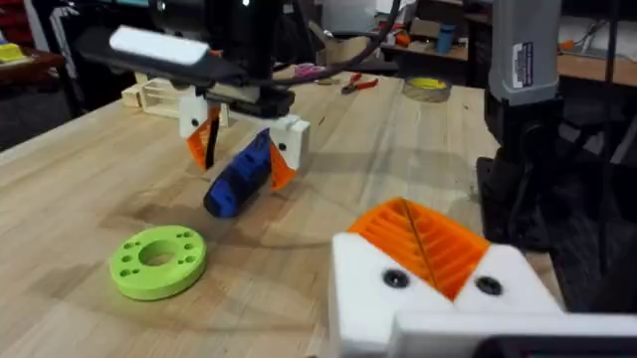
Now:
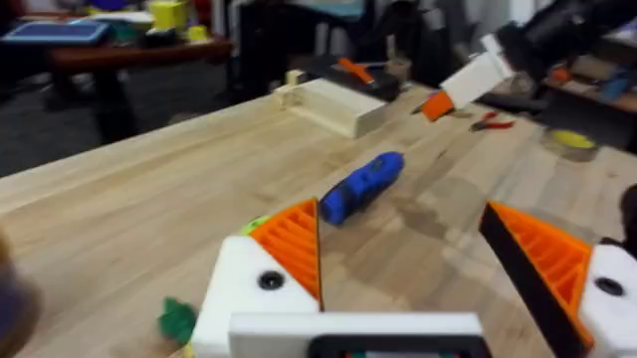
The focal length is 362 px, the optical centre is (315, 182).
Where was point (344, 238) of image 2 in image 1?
[244, 229]
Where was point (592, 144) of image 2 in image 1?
[443, 85]
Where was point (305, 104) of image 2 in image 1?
[165, 101]
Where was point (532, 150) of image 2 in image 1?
[399, 100]
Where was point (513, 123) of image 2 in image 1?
[376, 81]
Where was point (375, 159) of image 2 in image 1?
[255, 139]
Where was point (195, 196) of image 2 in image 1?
[41, 234]
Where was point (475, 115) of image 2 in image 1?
[342, 80]
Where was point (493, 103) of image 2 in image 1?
[356, 70]
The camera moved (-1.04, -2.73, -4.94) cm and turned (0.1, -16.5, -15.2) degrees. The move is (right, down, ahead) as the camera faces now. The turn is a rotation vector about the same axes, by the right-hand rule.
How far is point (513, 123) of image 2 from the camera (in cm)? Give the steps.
In image 1: (376, 81)
Lens distortion: small
Corrected for the turn = (376, 81) rotated by (-0.1, 16.5, 15.2) degrees = (519, 107)
Parallax in y = 107 - 123 = -16 px
Pixels from centre = 107 - 182 = -75 px
Depth = (focal length * move down - pixels from centre * move ahead) / parallax = (362 * (-2.73) - (-75) * (-4.94)) / (-16) = (-988.26 - 370.5) / (-16) = -1358.76 / (-16) = 84.9 cm
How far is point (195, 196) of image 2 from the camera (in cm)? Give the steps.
In image 1: (41, 234)
Lens distortion: small
Corrected for the turn = (41, 234) rotated by (-0.1, 16.5, 15.2) degrees = (175, 177)
Parallax in x = 175 - 195 = -20 px
Pixels from centre = 175 - 315 = -140 px
Depth = (focal length * move right - pixels from centre * move ahead) / parallax = (362 * (-1.04) - (-140) * (-4.94)) / (-20) = (-376.48 - 691.6) / (-20) = -1068.08 / (-20) = 53.4 cm
